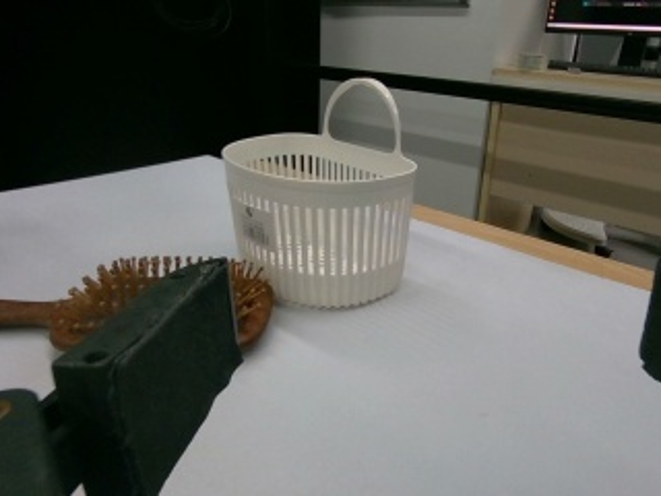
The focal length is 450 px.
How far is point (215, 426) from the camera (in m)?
0.227
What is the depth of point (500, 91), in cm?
113.2
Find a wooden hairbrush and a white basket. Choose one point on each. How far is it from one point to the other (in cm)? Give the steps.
Wooden hairbrush: pixel (71, 315), depth ~ 28.2 cm
White basket: pixel (321, 191), depth ~ 28.7 cm
Offset across the image ~ 17.7 cm
Depth offset = 28.7 - 28.2 = 0.5 cm
Total distance = sqrt(offset across the image**2 + depth offset**2) = sqrt(17.7**2 + 0.5**2) = 17.7 cm
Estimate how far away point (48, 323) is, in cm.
28.5
